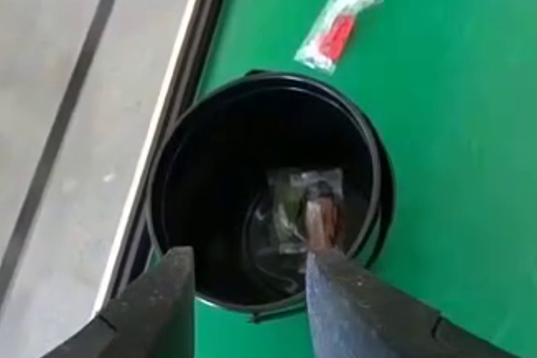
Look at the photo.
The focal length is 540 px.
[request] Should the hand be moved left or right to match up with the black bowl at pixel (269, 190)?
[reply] Right
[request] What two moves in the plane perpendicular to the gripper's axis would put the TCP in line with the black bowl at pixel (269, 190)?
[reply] Right 3.9cm, then down 9.5cm
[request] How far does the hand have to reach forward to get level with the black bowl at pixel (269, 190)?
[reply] About 29.1cm
